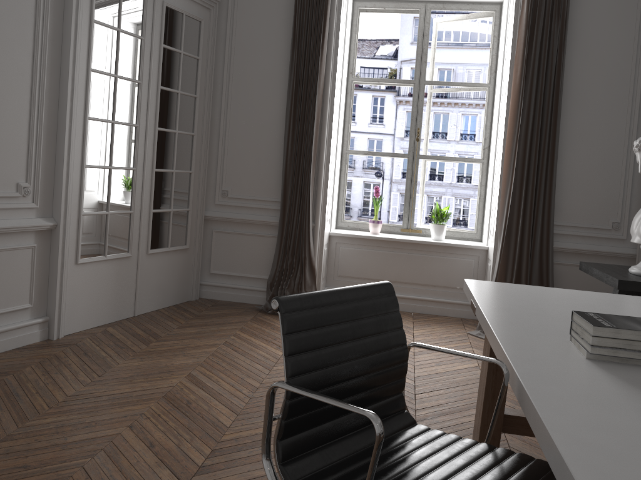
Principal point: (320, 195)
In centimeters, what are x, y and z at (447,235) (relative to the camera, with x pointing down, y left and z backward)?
(40, -126, -547)

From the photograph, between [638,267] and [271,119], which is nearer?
[638,267]

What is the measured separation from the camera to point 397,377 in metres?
1.66

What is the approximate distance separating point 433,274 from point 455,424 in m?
2.40

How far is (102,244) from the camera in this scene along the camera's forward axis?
4039 millimetres

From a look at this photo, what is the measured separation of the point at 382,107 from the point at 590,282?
447 centimetres

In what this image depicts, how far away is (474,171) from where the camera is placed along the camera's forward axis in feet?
26.8

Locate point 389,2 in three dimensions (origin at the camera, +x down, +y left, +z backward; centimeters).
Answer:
(-192, -68, -550)

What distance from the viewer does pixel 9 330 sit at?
3.43 m

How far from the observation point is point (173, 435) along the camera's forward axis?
8.26 ft

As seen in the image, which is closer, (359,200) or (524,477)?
(524,477)

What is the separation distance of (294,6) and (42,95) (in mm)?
2307

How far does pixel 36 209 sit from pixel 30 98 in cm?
71

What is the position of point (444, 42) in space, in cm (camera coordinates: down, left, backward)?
(-227, -185, -823)

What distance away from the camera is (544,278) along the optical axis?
4.58 meters

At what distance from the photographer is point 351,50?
5573 mm

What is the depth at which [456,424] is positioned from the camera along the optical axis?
2.86m

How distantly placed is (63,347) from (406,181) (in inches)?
133

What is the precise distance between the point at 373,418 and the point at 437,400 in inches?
88.0

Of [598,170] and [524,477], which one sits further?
[598,170]

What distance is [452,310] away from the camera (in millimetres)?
5160

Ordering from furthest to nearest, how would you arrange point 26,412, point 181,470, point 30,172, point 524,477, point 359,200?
point 359,200 → point 30,172 → point 26,412 → point 181,470 → point 524,477

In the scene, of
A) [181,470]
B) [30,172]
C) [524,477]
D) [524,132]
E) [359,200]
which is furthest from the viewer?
[359,200]
